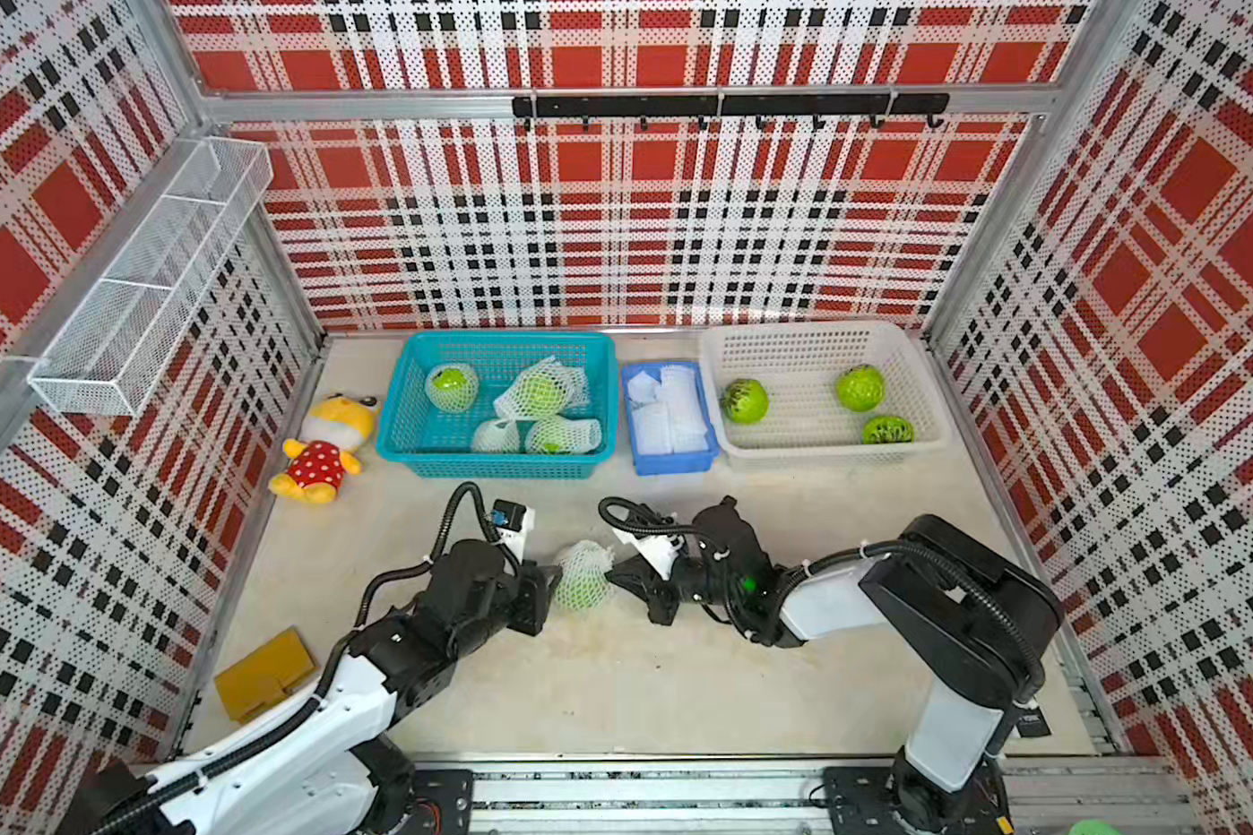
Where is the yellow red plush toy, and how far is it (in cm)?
(341, 425), 103.4 cm
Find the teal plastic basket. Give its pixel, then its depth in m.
(507, 404), 0.997 m
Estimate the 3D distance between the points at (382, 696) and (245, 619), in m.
0.47
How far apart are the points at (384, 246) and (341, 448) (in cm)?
35.9
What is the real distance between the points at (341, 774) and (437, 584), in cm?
20.0
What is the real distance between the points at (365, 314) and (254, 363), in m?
0.24
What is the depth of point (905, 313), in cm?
123.7
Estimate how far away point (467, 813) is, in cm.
73.8
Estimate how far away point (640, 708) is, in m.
0.82
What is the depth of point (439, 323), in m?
1.28
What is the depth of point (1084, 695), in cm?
84.0
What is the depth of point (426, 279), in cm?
119.3
